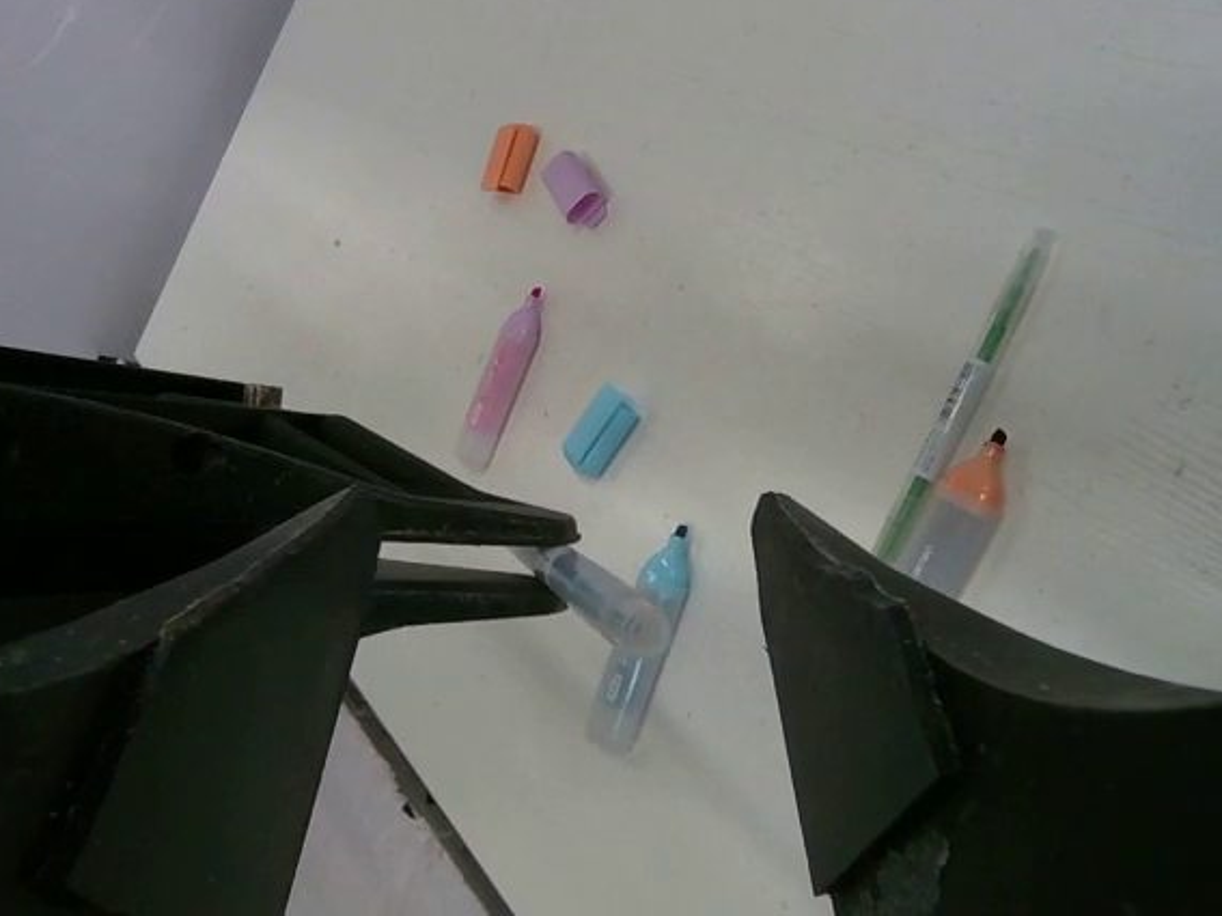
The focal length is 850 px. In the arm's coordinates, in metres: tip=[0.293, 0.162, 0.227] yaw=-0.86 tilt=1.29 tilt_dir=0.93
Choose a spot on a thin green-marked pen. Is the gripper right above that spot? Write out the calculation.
Thin green-marked pen: pixel (973, 382)
Going straight down, the gripper lands at: (938, 606)
Gap right in the image: about 0.025 m
Gap up in the image: about 0.079 m
Image right, in the arm's axes = (cos(yaw), sin(yaw)) = (cos(-0.86), sin(-0.86)) = (0.652, -0.758)
Image up, in the arm's axes = (-sin(yaw), cos(yaw)) = (0.758, 0.652)
Move = gap right * image right + gap up * image up = 0.025 * (0.652, -0.758) + 0.079 * (0.758, 0.652) = (0.076, 0.033) m
Target = tip + move = (0.293, 0.162) + (0.076, 0.033) = (0.369, 0.195) m
Distance to move = sqrt(0.076^2 + 0.033^2) = 0.083 m
Lined up (within 0.02 m)? 0.083 >= 0.02, so no
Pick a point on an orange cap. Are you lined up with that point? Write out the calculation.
Orange cap: pixel (518, 141)
Going straight down, the gripper lands at: (938, 606)
Gap right in the image: about -0.200 m
Gap up in the image: about 0.278 m
Image right, in the arm's axes = (cos(yaw), sin(yaw)) = (cos(-0.86), sin(-0.86)) = (0.652, -0.758)
Image up, in the arm's axes = (-sin(yaw), cos(yaw)) = (0.758, 0.652)
Move = gap right * image right + gap up * image up = -0.200 * (0.652, -0.758) + 0.278 * (0.758, 0.652) = (0.080, 0.333) m
Target = tip + move = (0.293, 0.162) + (0.080, 0.333) = (0.373, 0.495) m
Distance to move = sqrt(0.080^2 + 0.333^2) = 0.342 m
Lined up (within 0.02 m)? 0.342 >= 0.02, so no
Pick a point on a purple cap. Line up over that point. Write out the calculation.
Purple cap: pixel (570, 177)
Going straight down, the gripper lands at: (938, 606)
Gap right in the image: about -0.158 m
Gap up in the image: about 0.234 m
Image right, in the arm's axes = (cos(yaw), sin(yaw)) = (cos(-0.86), sin(-0.86)) = (0.652, -0.758)
Image up, in the arm's axes = (-sin(yaw), cos(yaw)) = (0.758, 0.652)
Move = gap right * image right + gap up * image up = -0.158 * (0.652, -0.758) + 0.234 * (0.758, 0.652) = (0.074, 0.272) m
Target = tip + move = (0.293, 0.162) + (0.074, 0.272) = (0.367, 0.434) m
Distance to move = sqrt(0.074^2 + 0.272^2) = 0.282 m
Lined up already (within 0.02 m)? 0.282 >= 0.02, so no
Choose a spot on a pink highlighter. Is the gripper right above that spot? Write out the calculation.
Pink highlighter: pixel (518, 339)
Going straight down, the gripper lands at: (938, 606)
Gap right in the image: about -0.201 m
Gap up in the image: about 0.153 m
Image right, in the arm's axes = (cos(yaw), sin(yaw)) = (cos(-0.86), sin(-0.86)) = (0.652, -0.758)
Image up, in the arm's axes = (-sin(yaw), cos(yaw)) = (0.758, 0.652)
Move = gap right * image right + gap up * image up = -0.201 * (0.652, -0.758) + 0.153 * (0.758, 0.652) = (-0.015, 0.252) m
Target = tip + move = (0.293, 0.162) + (-0.015, 0.252) = (0.278, 0.414) m
Distance to move = sqrt((-0.015)^2 + 0.252^2) = 0.252 m
Lined up (within 0.02 m)? 0.252 >= 0.02, so no
